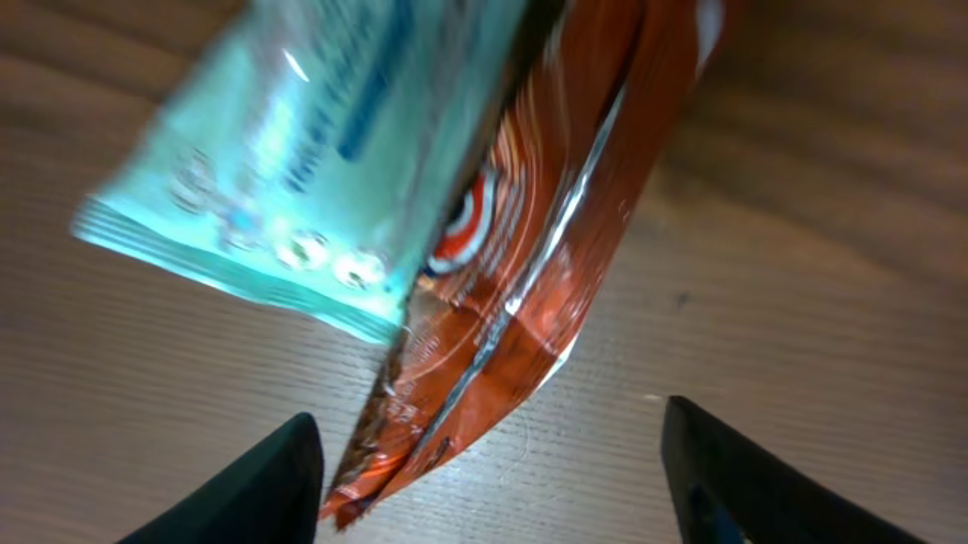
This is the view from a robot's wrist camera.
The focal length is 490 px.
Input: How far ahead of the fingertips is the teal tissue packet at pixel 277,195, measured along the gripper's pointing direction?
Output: 0.035 m
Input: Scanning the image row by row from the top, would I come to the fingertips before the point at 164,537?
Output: Yes
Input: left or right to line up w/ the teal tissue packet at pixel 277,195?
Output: Left
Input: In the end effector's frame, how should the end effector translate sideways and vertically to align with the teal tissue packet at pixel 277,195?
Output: Left by 0.045 m, up by 0.041 m
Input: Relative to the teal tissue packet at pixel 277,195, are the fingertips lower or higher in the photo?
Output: Lower
